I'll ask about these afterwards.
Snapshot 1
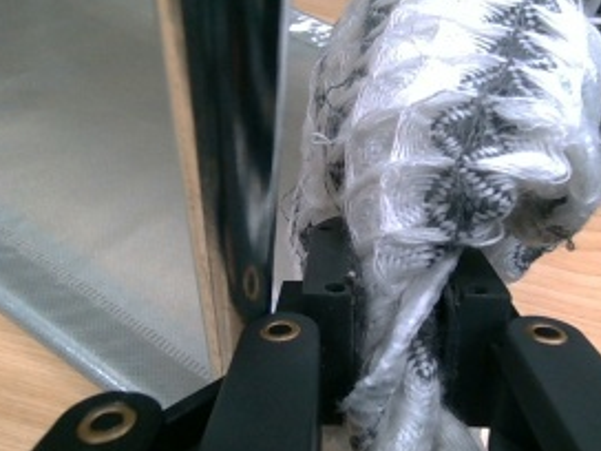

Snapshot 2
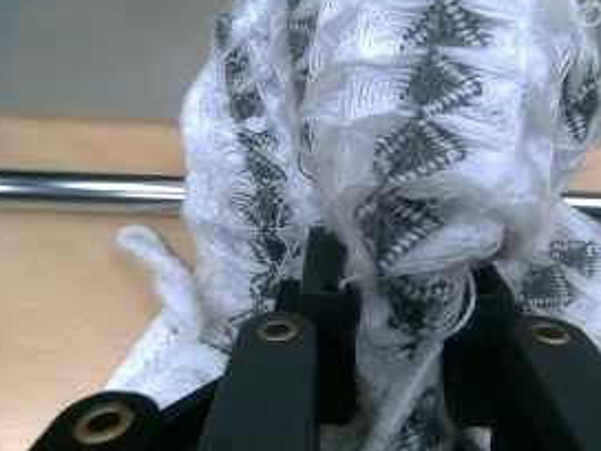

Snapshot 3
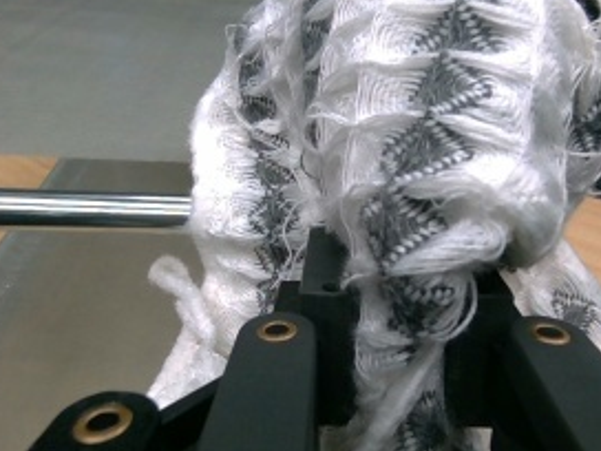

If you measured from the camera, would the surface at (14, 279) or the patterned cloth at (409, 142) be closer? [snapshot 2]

The patterned cloth at (409, 142).

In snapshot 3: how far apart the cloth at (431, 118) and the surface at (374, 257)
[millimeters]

23 mm.

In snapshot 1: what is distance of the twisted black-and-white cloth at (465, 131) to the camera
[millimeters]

76 mm.

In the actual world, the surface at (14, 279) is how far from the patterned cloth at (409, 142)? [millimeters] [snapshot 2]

100 mm.

